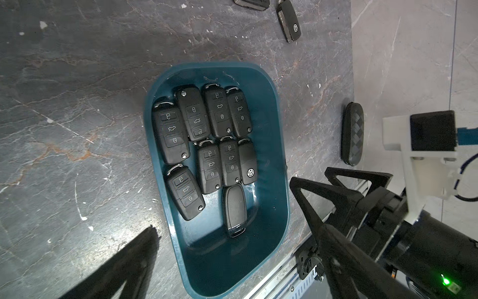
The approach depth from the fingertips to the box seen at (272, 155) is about 155 mm.
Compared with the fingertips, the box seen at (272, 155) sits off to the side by 51 mm to the right.
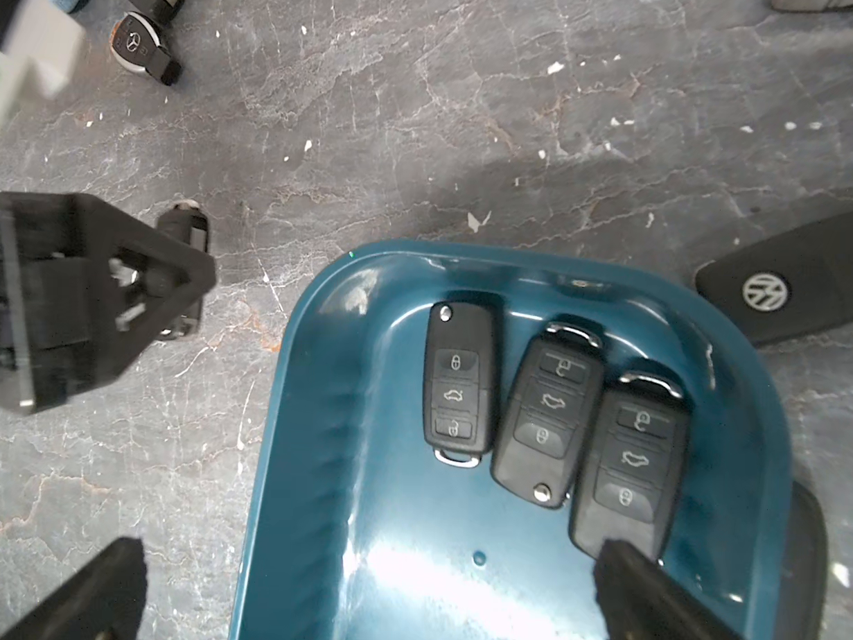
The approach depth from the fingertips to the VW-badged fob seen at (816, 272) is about 85 mm.
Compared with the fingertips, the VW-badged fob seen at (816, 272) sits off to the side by 150 mm to the right.
